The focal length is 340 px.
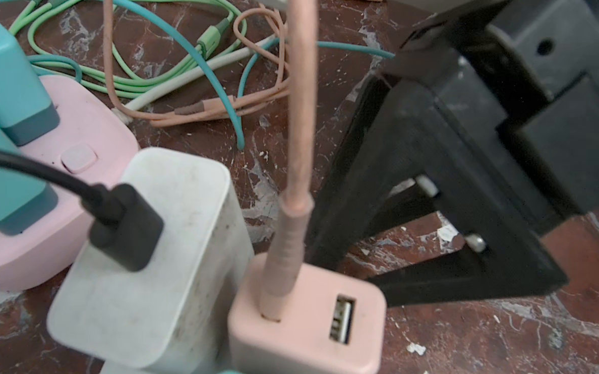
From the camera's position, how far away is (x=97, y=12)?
0.284m

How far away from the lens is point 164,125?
0.664 feet

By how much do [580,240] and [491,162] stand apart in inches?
6.86

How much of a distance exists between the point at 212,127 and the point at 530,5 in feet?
0.612

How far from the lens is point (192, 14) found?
0.962 feet

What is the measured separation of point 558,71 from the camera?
74mm

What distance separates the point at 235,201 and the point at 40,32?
27.0cm

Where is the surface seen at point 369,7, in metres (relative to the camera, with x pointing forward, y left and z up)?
(0.323, -0.060, 0.146)

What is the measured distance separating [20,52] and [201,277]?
0.454 ft

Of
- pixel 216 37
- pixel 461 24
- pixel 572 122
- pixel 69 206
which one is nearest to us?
pixel 572 122

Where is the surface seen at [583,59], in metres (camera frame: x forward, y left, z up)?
(0.074, -0.055, 0.023)

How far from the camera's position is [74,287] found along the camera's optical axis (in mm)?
77

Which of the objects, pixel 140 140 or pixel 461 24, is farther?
pixel 140 140

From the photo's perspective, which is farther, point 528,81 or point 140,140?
point 140,140

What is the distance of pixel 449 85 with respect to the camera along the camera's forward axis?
0.270 feet

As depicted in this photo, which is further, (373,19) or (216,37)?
(373,19)

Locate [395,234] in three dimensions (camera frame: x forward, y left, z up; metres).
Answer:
(0.198, -0.054, -0.027)

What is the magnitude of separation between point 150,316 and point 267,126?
173 mm

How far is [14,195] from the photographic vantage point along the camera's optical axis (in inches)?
5.10

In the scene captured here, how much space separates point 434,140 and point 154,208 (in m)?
0.073

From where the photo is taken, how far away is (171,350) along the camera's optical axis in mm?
75

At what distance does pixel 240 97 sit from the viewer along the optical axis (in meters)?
0.239

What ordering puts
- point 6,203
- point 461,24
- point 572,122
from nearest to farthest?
point 572,122 → point 461,24 → point 6,203
